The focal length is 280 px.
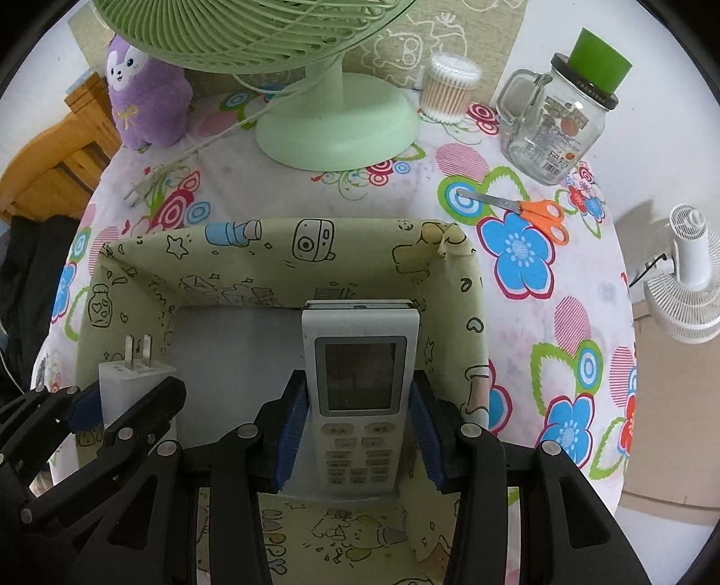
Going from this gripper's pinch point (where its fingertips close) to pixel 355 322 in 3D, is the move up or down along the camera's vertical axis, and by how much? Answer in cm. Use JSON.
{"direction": "up", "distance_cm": 3.1}

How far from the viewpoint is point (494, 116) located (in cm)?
26.2

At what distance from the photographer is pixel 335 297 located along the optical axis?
151mm

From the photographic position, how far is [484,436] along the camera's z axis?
7.0 centimetres

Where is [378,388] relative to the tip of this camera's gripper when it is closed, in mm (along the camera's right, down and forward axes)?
(7, -5, -25)

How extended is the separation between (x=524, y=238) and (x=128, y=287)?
0.305 m

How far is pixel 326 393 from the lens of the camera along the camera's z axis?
0.341 ft

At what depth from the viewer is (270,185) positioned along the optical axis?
0.730 ft

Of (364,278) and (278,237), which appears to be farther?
(364,278)

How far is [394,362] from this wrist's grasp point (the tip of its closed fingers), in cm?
3.4

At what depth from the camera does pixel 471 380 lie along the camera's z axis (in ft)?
0.298

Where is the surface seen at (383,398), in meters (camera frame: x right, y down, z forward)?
(0.010, 0.035, 0.105)

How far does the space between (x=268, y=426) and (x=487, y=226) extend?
223mm

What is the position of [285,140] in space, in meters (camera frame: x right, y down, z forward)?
(-0.068, -0.159, 0.221)

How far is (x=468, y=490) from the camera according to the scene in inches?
2.08

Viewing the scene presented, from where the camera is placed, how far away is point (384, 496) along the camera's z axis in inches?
5.65

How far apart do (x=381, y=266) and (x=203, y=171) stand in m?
0.238

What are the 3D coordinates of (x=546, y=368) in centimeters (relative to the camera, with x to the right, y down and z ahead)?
(15.2, 4.9, 18.4)

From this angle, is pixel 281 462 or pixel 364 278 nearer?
pixel 281 462

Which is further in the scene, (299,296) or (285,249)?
(299,296)

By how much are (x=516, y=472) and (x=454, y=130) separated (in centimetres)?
31.2

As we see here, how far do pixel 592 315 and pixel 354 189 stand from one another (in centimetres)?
25.4

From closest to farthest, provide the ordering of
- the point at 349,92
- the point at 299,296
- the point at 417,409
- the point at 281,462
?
1. the point at 281,462
2. the point at 417,409
3. the point at 299,296
4. the point at 349,92

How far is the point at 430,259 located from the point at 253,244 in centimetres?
7.3

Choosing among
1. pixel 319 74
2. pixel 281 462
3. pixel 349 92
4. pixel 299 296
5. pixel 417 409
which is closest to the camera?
pixel 281 462

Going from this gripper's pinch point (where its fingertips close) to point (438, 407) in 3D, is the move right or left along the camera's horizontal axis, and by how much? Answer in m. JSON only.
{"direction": "right", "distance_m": 0.027}

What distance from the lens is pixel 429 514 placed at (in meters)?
0.097
